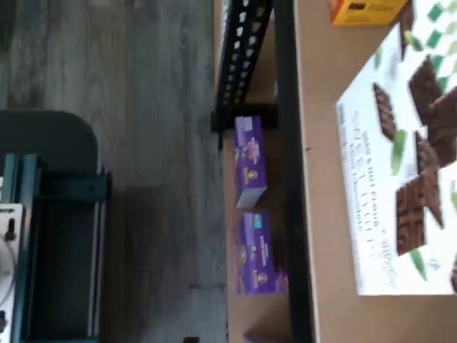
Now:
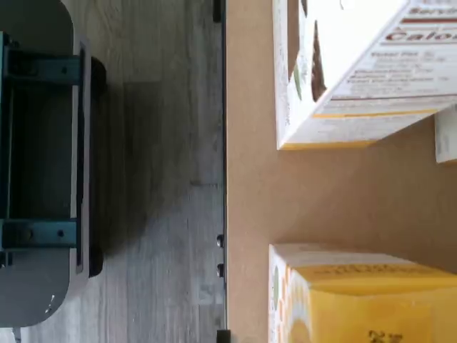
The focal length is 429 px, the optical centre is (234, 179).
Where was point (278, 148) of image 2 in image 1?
[360, 294]
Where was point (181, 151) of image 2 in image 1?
[180, 253]
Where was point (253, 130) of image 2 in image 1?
[337, 277]
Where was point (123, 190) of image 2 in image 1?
[121, 295]
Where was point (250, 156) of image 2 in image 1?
[336, 301]
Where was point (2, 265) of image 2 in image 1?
out of view
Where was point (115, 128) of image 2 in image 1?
[115, 232]
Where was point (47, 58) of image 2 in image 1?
[74, 177]
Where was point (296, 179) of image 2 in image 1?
[377, 322]
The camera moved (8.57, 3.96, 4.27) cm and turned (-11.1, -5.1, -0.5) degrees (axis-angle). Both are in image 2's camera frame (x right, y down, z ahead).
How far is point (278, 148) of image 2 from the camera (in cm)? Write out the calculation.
Same point in image 1: (360, 294)
Lens distortion: small
With the camera's turn undone = (360, 294) rotated by (11.1, 5.1, 0.5) degrees = (397, 212)
Shift in x = 397 - 278 = 119 px
Pixels from centre = 397 - 234 = 163 px
Depth = (focal length · move right - pixels from centre · move ahead) / shift = (429 · 8.57 - 163 · 4.27) / 119 = (3676.53 - 696.01) / 119 = 2980.52 / 119 = 25.0 cm
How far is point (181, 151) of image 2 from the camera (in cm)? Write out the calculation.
Same point in image 1: (180, 253)
Lens distortion: small
With the camera's turn undone = (180, 253) rotated by (11.1, 5.1, 0.5) degrees = (219, 169)
Shift in x = 219 - 181 = 38 px
Pixels from centre = 219 - 234 = -15 px
Depth = (focal length · move right - pixels from centre · move ahead) / shift = (429 · 8.57 - (-15) · 4.27) / 38 = (3676.53 - (-64.05)) / 38 = 3740.58 / 38 = 98.4 cm
